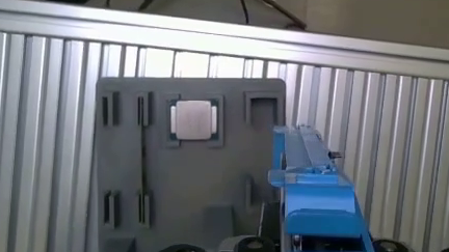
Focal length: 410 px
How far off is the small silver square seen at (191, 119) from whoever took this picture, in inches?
approximately 17.4 in
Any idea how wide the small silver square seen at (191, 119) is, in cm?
approximately 4.4 cm
